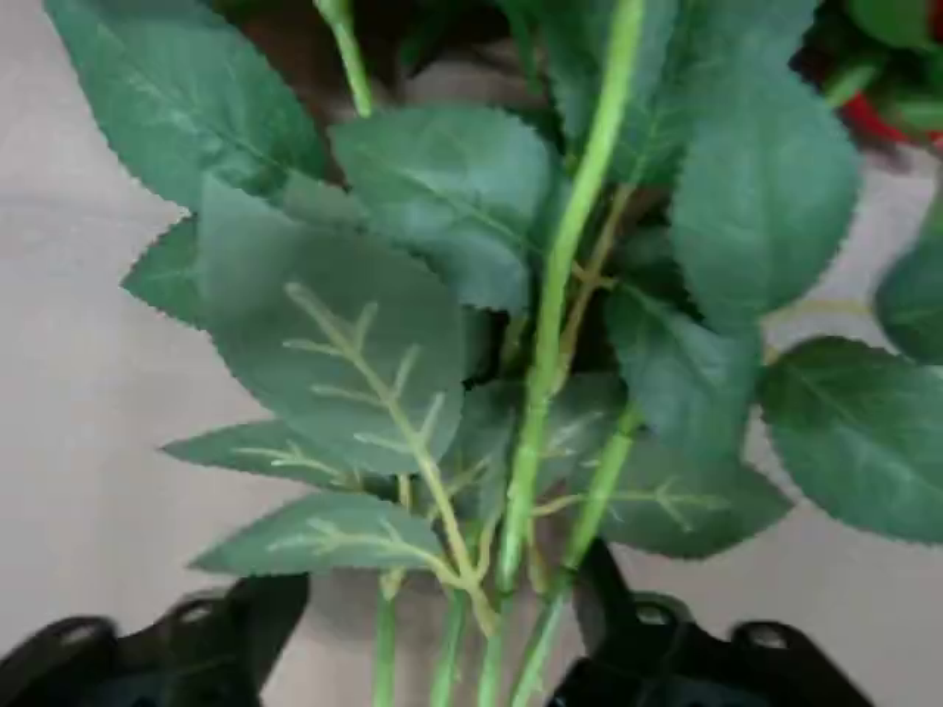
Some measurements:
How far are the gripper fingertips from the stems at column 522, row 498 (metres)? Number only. 0.047
